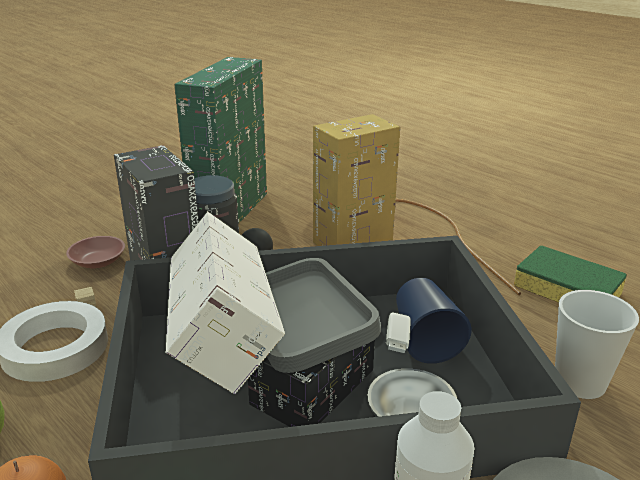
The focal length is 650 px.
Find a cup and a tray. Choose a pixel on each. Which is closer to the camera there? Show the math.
Cup: pixel (435, 328), depth ≈ 73.4 cm
Tray: pixel (318, 315), depth ≈ 65.4 cm
Depths: 65.4 < 73.4
Closer to the camera: tray
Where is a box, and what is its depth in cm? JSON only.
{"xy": [220, 305], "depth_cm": 50.7}
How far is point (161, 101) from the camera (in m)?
1.552
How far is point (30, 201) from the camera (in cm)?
106.0
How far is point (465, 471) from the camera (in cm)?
47.6
